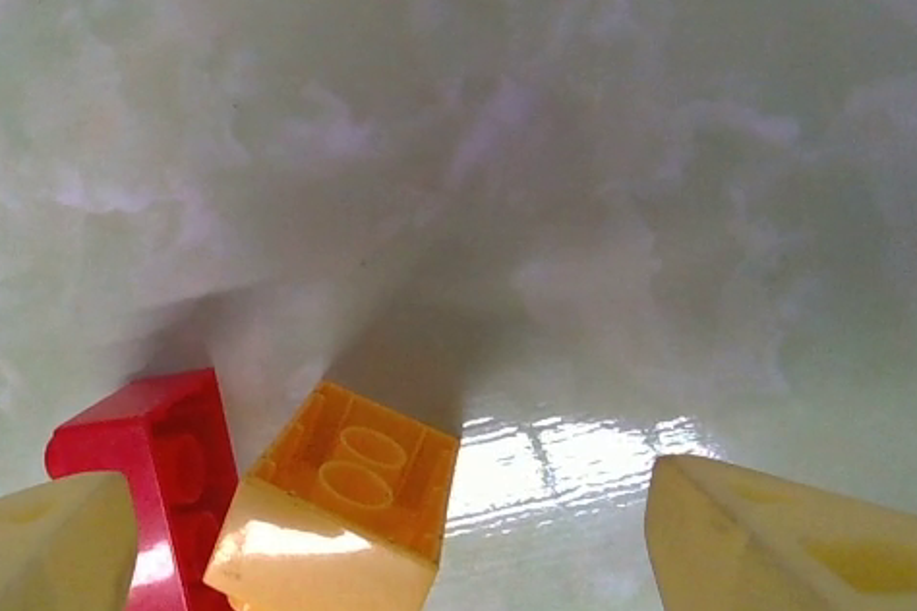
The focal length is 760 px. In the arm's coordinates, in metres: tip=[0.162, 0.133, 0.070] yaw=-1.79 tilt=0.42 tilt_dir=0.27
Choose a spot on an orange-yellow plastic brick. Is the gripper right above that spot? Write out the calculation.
Orange-yellow plastic brick: pixel (327, 548)
Spot straight below the gripper: (449, 365)
Offset right in the picture ≈ -0.013 m
Offset up in the picture ≈ -0.016 m
Picture right, in the arm's axes = (cos(yaw), sin(yaw)) = (cos(-1.79), sin(-1.79)) = (-0.217, -0.976)
Picture up, in the arm's axes = (-sin(yaw), cos(yaw)) = (0.976, -0.217)
Move = offset right × picture right + offset up × picture up = -0.013 × (-0.217, -0.976) + (-0.016) × (0.976, -0.217) = (-0.013, 0.016) m
Target = tip + move = (0.162, 0.133) + (-0.013, 0.016) = (0.149, 0.149) m
Length of the move = √((-0.013)² + 0.016²) = 0.021 m
Lined up (within 0.02 m)? 0.021 ≥ 0.02, so no
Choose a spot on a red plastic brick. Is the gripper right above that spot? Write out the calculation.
Red plastic brick: pixel (157, 432)
Spot straight below the gripper: (449, 365)
Offset right in the picture ≈ -0.052 m
Offset up in the picture ≈ -0.009 m
Picture right, in the arm's axes = (cos(yaw), sin(yaw)) = (cos(-1.79), sin(-1.79)) = (-0.217, -0.976)
Picture up, in the arm's axes = (-sin(yaw), cos(yaw)) = (0.976, -0.217)
Move = offset right × picture right + offset up × picture up = -0.052 × (-0.217, -0.976) + (-0.009) × (0.976, -0.217) = (0.003, 0.053) m
Target = tip + move = (0.162, 0.133) + (0.003, 0.053) = (0.165, 0.186) m
Length of the move = √(0.003² + 0.053²) = 0.053 m
Lined up (within 0.02 m)? 0.053 ≥ 0.02, so no
